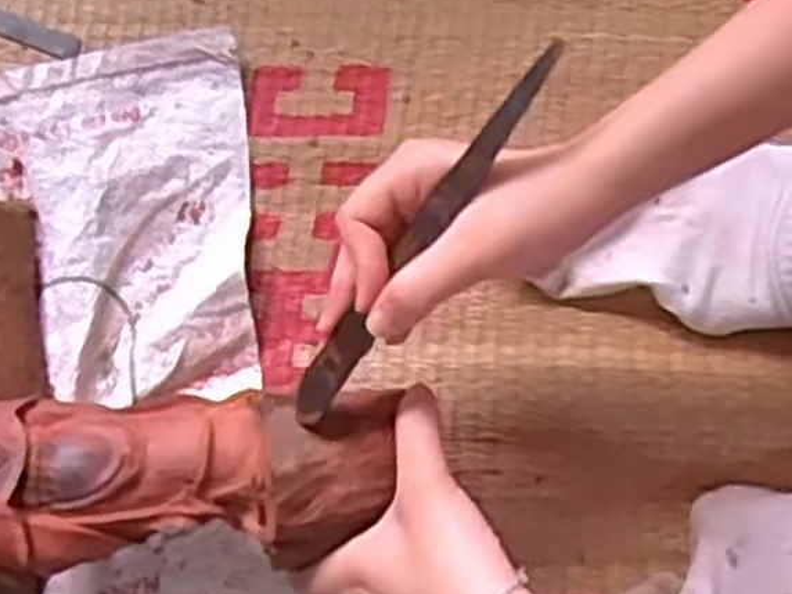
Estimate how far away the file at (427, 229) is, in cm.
45.5
